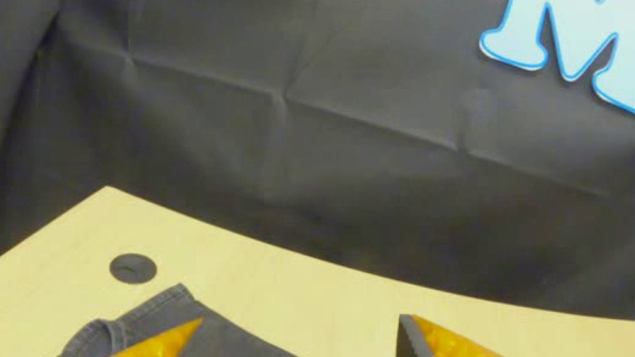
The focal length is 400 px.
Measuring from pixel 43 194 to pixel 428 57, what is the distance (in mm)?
1046

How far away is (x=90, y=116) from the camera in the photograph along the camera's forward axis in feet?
2.540

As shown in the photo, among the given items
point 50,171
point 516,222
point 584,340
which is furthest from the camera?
point 50,171

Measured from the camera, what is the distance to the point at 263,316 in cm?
43.0

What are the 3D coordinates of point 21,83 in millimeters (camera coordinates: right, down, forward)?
(-720, -257, 723)

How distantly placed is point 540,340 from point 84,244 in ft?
2.207

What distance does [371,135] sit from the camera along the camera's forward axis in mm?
649

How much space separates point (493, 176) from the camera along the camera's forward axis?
62.6 centimetres

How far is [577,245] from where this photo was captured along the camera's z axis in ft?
2.087

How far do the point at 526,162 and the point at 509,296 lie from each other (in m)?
0.326

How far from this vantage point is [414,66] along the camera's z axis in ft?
1.952

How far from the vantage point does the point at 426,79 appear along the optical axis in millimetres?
599

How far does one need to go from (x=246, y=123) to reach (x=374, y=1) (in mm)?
332

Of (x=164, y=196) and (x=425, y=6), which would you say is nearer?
(x=425, y=6)

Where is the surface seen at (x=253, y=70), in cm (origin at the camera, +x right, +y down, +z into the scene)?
(-11.2, -21.7, 65.7)

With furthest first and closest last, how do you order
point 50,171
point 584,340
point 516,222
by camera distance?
point 50,171, point 516,222, point 584,340

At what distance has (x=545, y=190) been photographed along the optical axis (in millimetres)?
614

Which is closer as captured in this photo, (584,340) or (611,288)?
(584,340)

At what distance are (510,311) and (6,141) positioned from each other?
3.856 ft

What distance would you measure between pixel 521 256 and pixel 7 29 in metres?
1.221

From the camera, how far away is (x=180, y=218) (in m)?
0.573

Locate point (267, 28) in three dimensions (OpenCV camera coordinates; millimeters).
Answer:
(-86, -294, 626)
